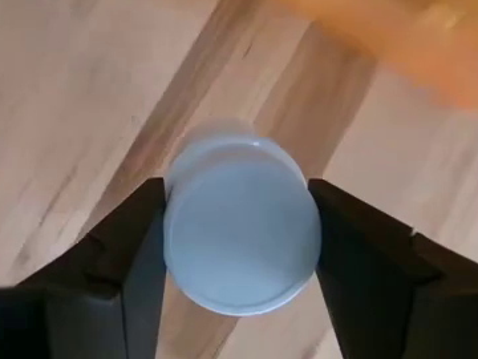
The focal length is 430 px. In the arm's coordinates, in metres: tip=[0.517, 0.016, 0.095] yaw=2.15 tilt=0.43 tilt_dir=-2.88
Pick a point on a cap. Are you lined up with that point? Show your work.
Cap: pixel (240, 220)
Going straight down, the gripper lands at: (243, 195)
Offset right in the picture: about -0.004 m
Offset up in the picture: about -0.003 m
Picture right, in the arm's axes = (cos(yaw), sin(yaw)) = (cos(2.15), sin(2.15)) = (-0.547, 0.837)
Picture up, in the arm's axes = (-sin(yaw), cos(yaw)) = (-0.837, -0.547)
Move = offset right * picture right + offset up * picture up = -0.004 * (-0.547, 0.837) + (-0.003) * (-0.837, -0.547) = (0.005, -0.002) m
New position = tip + move = (0.517, 0.016) + (0.005, -0.002) = (0.522, 0.014) m
Length of the move = sqrt(0.005^2 + (-0.002)^2) = 0.005 m
Lined up (within 0.02 m)? 0.005 < 0.02, so yes
